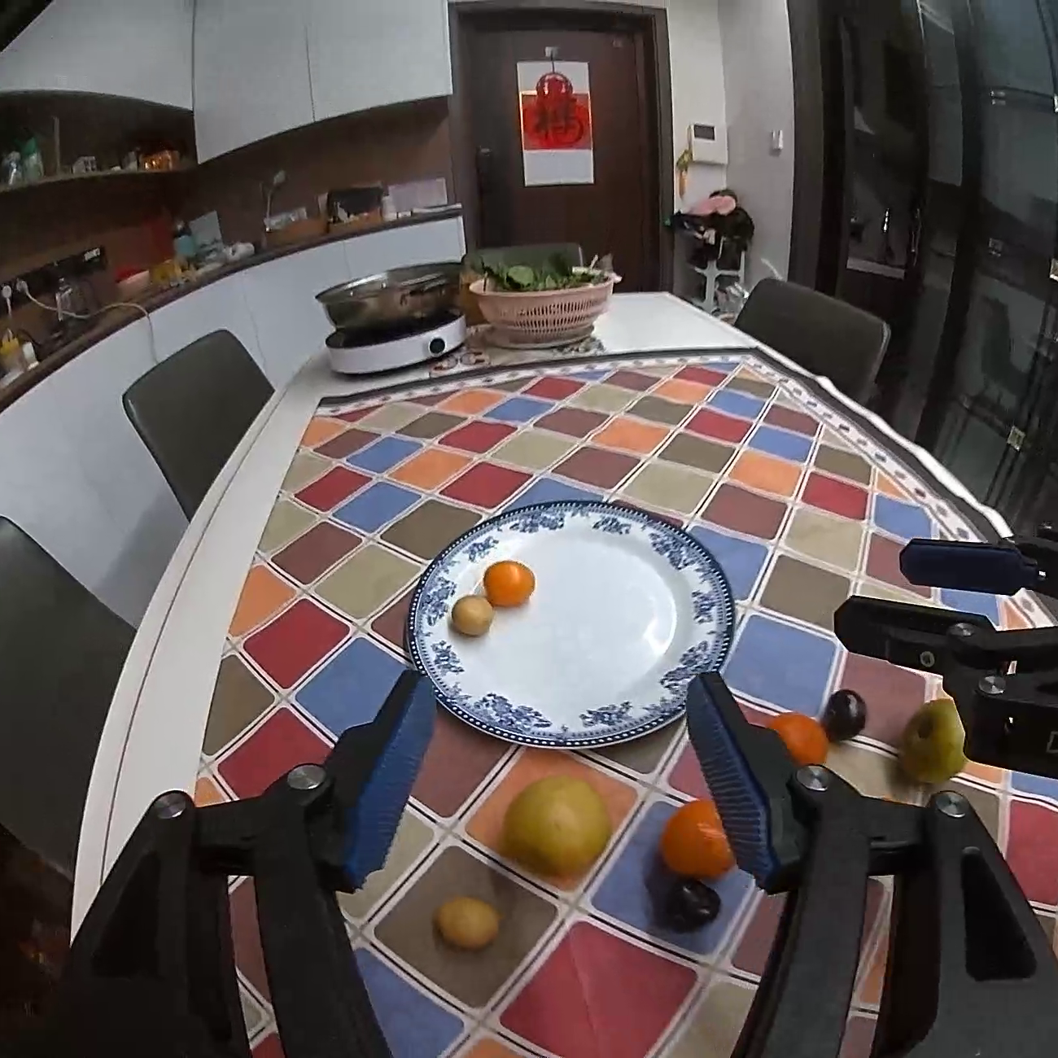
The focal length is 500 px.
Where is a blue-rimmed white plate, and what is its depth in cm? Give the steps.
Location: (627, 611)
Opposite edges: (408, 624), (733, 624)
Span in pixels = 733 - 408 = 325 px
Actual span ≈ 21.4 cm
Depth = focal length · actual span / span in pixels = 500 · 21.4 / 325 = 32.9 cm
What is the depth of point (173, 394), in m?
0.63
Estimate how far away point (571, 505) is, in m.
0.41
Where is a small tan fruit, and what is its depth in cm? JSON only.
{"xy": [464, 920], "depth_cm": 17.3}
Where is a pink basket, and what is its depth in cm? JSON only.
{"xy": [540, 317], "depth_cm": 72.3}
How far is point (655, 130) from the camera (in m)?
1.67
